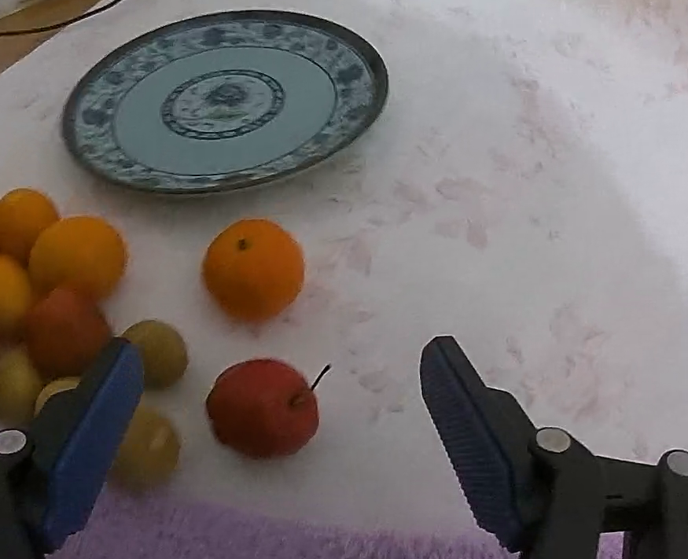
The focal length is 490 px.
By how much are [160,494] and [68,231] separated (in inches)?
3.92

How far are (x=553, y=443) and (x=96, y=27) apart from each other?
41.1 centimetres

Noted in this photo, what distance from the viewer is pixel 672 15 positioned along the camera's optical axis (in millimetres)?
253

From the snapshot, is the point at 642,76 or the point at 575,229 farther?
the point at 642,76

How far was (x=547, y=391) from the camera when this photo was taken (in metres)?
0.16

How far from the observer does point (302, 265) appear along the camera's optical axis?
0.17 metres

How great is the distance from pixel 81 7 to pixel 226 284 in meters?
0.38

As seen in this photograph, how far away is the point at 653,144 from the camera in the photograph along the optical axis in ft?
0.79

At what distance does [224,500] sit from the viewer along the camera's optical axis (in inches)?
5.33

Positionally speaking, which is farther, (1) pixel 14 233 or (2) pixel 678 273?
(2) pixel 678 273

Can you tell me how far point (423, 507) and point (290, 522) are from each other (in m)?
0.04

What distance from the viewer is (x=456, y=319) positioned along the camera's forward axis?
0.577 feet

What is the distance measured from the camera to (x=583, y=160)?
0.23m

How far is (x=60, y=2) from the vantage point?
36.4 cm

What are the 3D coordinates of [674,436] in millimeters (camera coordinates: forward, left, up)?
(145, -126, -63)

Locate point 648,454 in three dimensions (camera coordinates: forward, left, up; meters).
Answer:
(0.142, -0.111, -0.066)

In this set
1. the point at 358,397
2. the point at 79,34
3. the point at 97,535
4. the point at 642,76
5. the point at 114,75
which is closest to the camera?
the point at 97,535

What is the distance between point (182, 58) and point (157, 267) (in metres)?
0.16

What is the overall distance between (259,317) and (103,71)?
0.20 m

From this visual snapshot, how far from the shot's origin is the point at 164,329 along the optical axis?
0.15 m

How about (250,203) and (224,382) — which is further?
(250,203)

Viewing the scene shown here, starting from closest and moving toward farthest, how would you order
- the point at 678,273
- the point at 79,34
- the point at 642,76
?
the point at 678,273 → the point at 642,76 → the point at 79,34

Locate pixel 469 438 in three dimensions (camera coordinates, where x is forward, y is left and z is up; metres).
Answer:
(0.086, -0.024, -0.030)
